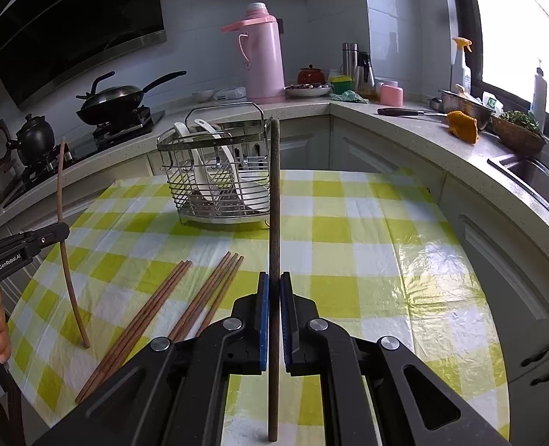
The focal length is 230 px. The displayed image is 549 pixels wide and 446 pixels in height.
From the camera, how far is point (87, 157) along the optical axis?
0.533 meters

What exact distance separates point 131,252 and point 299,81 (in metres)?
1.056

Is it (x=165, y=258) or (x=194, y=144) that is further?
(x=165, y=258)

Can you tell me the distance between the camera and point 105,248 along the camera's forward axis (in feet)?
1.103

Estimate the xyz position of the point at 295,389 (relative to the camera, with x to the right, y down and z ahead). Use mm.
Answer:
(20, 152, 168)

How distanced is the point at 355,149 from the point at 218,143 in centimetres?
53.1

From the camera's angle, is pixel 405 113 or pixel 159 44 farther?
pixel 159 44

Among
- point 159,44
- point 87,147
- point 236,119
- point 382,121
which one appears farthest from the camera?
point 159,44

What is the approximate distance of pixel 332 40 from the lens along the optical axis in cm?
79.4

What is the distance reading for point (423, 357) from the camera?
0.170 meters

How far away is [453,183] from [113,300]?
622 millimetres

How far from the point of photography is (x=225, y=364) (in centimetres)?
6.4

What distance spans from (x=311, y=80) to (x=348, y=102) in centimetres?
41.0

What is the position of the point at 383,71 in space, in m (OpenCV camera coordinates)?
(0.447, -0.620, 0.706)

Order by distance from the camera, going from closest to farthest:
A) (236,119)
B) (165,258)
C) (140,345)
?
(140,345) < (165,258) < (236,119)

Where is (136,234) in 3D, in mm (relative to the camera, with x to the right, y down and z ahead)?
(-250, 20, 361)

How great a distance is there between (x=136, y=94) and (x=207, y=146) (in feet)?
2.264

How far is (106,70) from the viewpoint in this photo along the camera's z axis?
722 millimetres

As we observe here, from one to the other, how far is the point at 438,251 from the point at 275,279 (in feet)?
0.956

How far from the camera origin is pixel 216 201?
0.329 meters

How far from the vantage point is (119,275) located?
28.6cm

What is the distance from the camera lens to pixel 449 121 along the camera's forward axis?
42.8 cm

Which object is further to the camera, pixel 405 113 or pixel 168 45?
pixel 168 45
